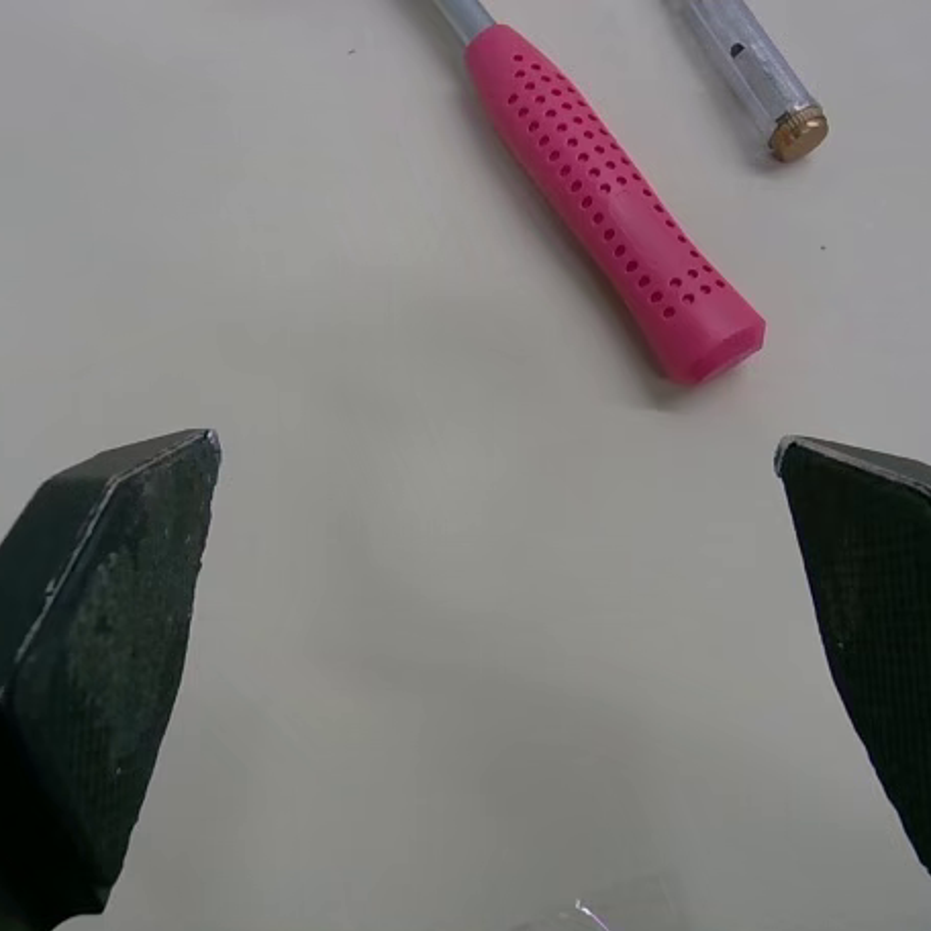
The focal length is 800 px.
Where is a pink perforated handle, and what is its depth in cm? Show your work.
Pixel: (699, 327)
Edge pixels: (572, 229), (640, 174)
Span in pixels = sqrt((640 - 572)**2 + (229 - 174)**2) = 87 px
Real span ~ 2.0 cm
Depth = focal length * real span / span in pixels = 800 * 2.0 / 87 = 18.4 cm
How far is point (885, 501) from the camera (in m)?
0.076
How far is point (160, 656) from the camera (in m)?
0.078
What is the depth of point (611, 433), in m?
0.173
